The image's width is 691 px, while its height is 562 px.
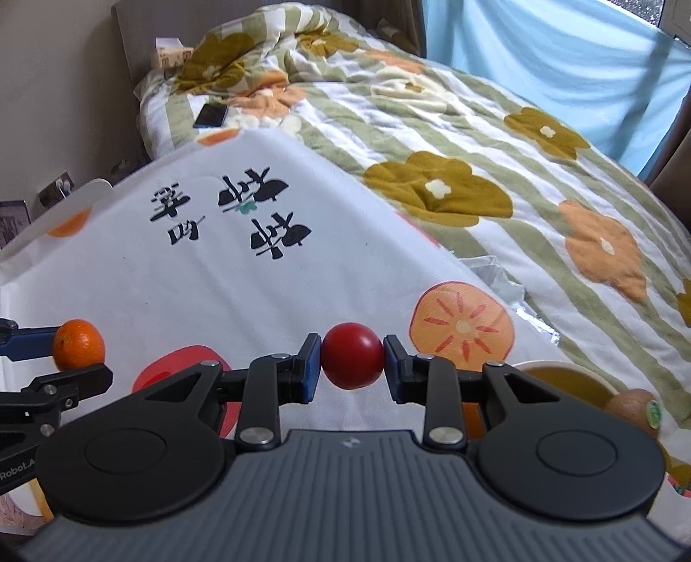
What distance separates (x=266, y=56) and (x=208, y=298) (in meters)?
0.95

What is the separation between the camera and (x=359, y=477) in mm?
46

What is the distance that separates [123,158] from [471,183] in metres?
1.28

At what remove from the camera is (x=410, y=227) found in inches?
11.69

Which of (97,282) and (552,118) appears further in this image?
(552,118)

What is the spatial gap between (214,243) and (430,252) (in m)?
0.19

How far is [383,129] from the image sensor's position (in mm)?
765

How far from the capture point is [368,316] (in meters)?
0.23

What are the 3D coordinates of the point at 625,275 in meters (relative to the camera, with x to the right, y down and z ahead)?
(0.598, 0.022, 0.505)

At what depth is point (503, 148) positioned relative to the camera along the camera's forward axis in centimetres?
73.8

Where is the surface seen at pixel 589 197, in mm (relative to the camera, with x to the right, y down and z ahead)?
(620, -175, 647)

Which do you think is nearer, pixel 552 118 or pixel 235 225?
pixel 235 225

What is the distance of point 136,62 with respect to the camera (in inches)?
31.26

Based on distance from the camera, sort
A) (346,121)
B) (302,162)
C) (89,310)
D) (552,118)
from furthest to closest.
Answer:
(552,118)
(346,121)
(302,162)
(89,310)

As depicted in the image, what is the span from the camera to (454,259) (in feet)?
0.92

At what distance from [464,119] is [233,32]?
769mm

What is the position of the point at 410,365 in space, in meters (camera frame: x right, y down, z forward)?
(0.021, 0.033, 0.103)

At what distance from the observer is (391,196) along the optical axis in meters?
0.60

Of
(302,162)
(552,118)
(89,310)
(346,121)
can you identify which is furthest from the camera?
(552,118)

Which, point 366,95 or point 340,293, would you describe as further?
point 366,95

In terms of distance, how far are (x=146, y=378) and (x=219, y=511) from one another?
20.5cm

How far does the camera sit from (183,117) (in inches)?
29.15

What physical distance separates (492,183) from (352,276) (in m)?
0.52
